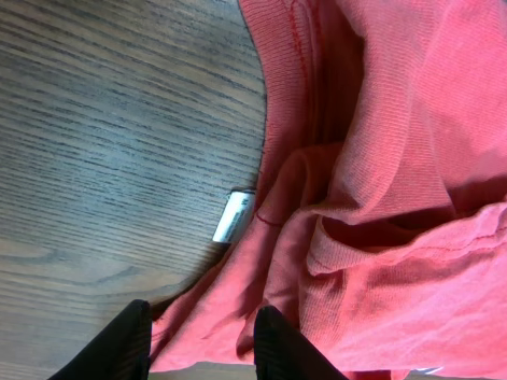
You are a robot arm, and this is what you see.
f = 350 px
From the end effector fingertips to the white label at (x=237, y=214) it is 72 millimeters.
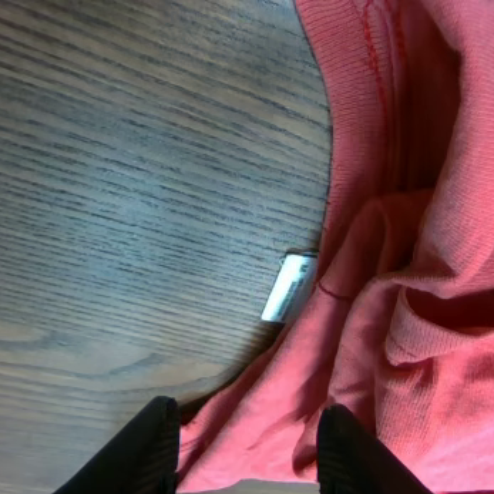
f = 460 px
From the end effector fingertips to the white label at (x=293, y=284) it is 72 millimeters.
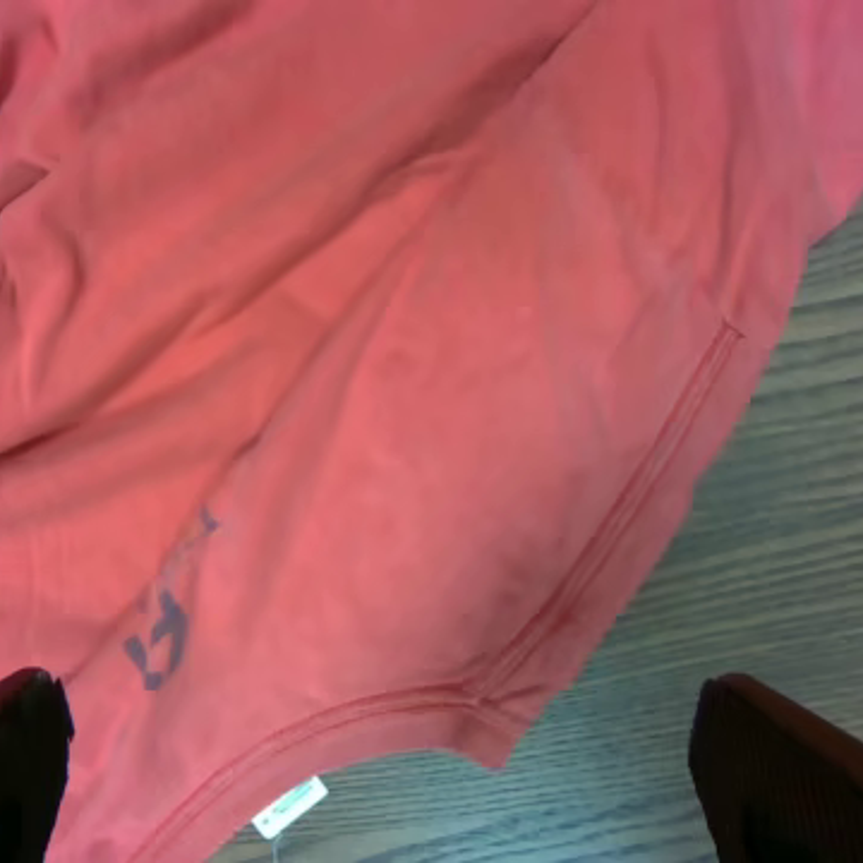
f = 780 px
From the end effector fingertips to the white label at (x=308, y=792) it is 233 millimeters.
